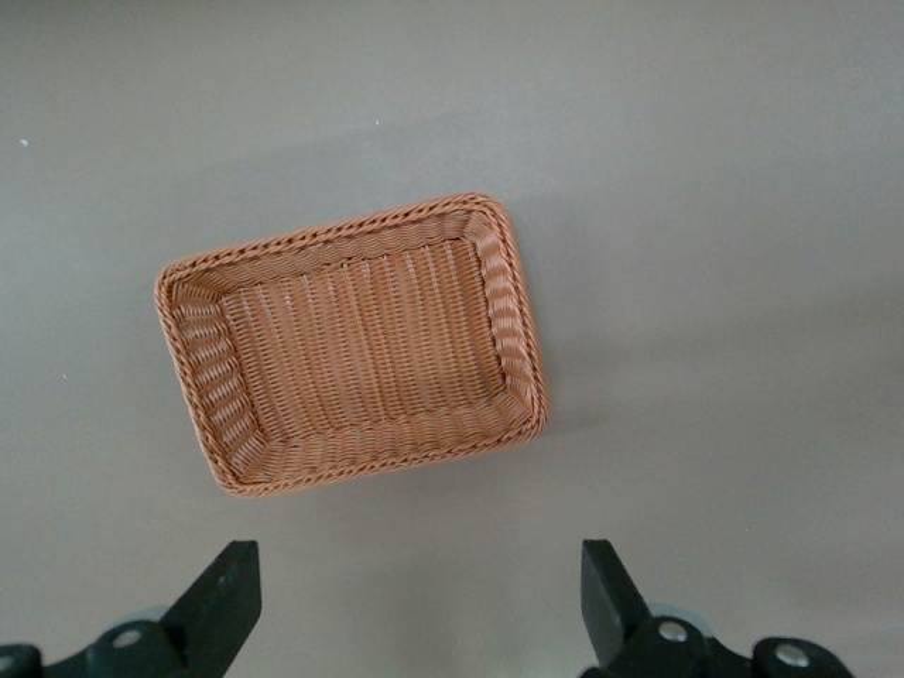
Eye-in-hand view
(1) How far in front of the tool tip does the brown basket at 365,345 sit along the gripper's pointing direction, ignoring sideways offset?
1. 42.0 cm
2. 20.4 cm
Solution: 1
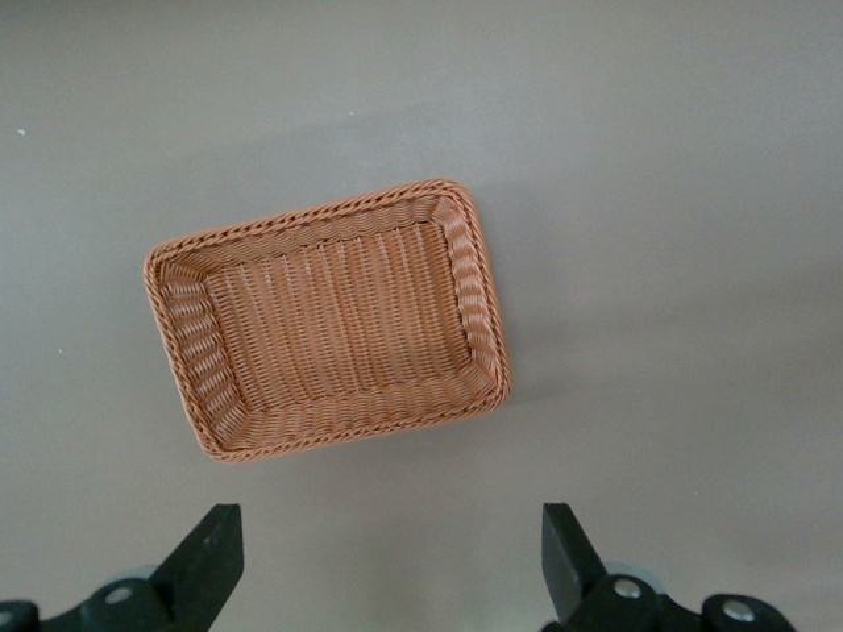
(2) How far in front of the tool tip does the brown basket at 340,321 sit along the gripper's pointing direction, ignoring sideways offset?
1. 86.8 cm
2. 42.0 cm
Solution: 2
